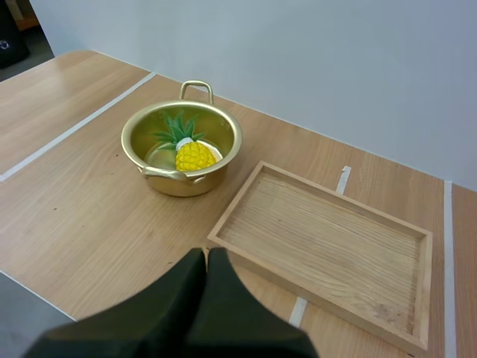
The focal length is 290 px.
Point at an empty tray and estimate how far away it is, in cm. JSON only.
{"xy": [320, 224], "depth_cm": 39.9}
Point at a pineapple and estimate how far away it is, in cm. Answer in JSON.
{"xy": [195, 156], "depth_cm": 39.5}
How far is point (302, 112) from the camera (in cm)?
53.3
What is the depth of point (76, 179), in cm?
42.1
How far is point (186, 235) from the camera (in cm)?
38.0
